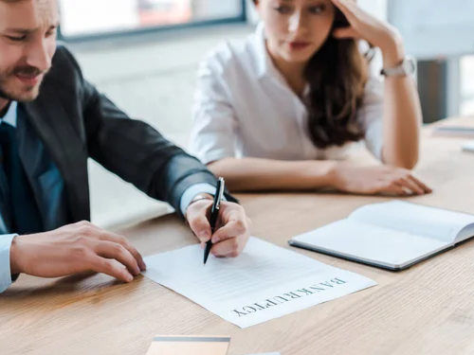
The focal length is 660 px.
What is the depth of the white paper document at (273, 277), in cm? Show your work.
Edge pixels: (144, 258), (375, 284)
Physical size ≈ 35.9 cm
Size in the image = sqrt((375 - 144)^2 + (284 - 258)^2) = 232 px
Distance from the camera = focal length * physical size / size in the image = 660 * 35.9 / 232 = 102.1 cm
